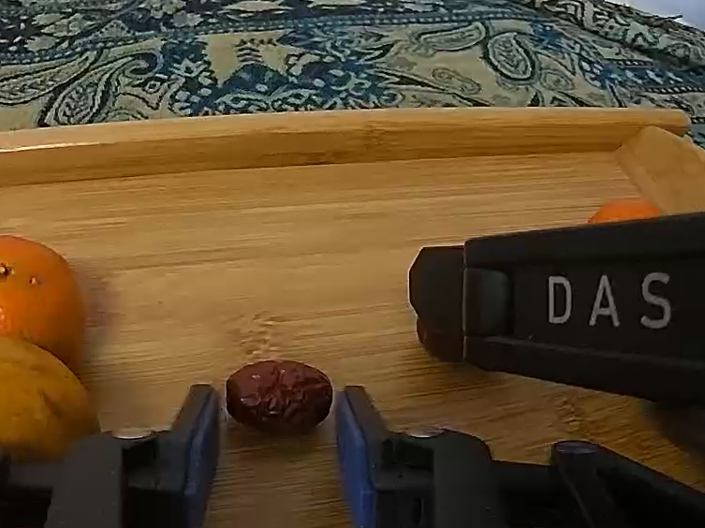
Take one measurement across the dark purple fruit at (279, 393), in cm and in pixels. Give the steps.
Physical size: about 1.8 cm
Opposite edges: (279, 359), (279, 433)
Size in pixels = 433 - 359 = 74 px
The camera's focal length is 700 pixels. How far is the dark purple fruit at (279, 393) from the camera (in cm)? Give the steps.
Distance from the camera = focal length * physical size / size in pixels = 700 * 1.8 / 74 = 17.0 cm
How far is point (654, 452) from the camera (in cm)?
17.3
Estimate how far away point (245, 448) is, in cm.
17.0
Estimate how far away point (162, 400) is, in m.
0.18
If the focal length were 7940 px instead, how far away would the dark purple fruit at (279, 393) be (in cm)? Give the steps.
Distance from the camera = focal length * physical size / size in pixels = 7940 * 1.8 / 74 = 193.1 cm
